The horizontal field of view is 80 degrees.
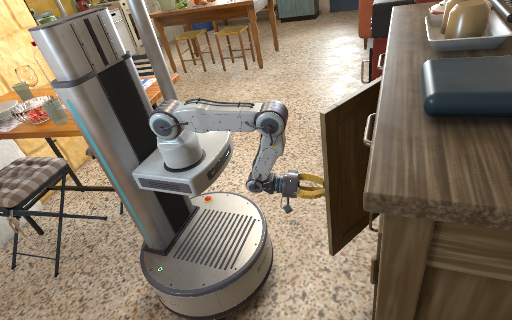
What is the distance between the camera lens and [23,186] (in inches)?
58.06

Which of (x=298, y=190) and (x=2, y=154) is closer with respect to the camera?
(x=298, y=190)

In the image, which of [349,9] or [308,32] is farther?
[349,9]

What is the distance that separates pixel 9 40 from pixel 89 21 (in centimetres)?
162.4

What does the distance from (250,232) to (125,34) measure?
4.70 meters

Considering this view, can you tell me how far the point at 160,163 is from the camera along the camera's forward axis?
3.598ft

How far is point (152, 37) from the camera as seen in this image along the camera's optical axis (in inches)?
40.63

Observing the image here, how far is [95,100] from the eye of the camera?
93.5 centimetres

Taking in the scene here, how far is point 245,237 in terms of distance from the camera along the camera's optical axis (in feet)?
4.23

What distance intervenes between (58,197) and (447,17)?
2508mm

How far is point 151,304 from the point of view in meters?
1.40

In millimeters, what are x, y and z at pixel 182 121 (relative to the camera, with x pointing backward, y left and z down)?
(-948, 228, -119)

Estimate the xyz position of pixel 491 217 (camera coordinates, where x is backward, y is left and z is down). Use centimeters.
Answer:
(-28.5, -21.9, 5.4)

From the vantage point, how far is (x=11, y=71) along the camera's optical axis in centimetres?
200.7

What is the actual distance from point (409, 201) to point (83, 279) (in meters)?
1.75

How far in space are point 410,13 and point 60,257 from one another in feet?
6.63

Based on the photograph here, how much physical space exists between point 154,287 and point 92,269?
65.5 cm

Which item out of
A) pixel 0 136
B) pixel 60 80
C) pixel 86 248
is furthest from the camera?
pixel 86 248

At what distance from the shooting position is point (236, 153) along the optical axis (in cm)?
228.5

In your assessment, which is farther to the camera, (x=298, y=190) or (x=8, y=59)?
(x=8, y=59)

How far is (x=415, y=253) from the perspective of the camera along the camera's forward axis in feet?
1.28

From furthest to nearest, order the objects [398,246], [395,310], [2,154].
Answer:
[2,154]
[395,310]
[398,246]

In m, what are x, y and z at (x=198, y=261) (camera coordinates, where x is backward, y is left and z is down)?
(-1.235, 0.232, 0.409)
